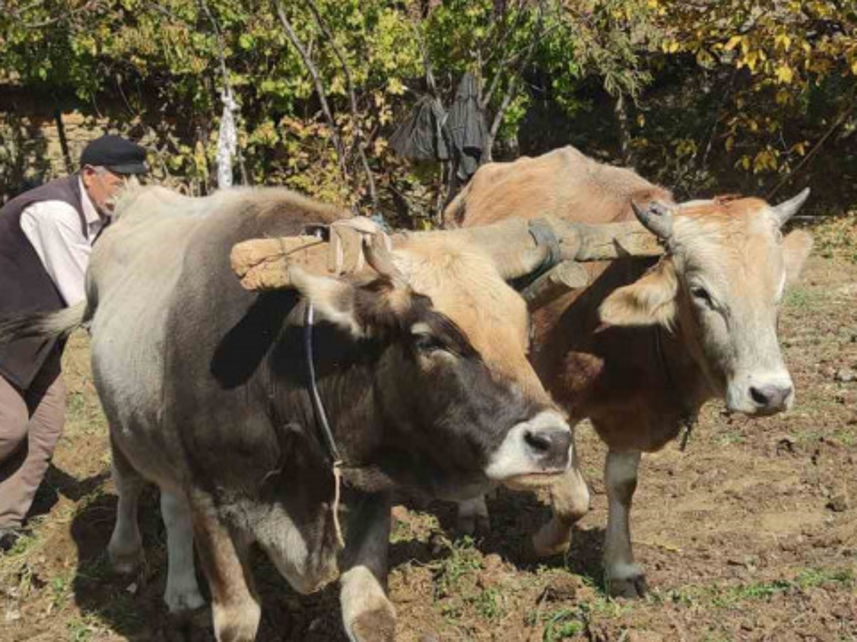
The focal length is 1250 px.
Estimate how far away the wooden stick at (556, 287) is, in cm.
427.3
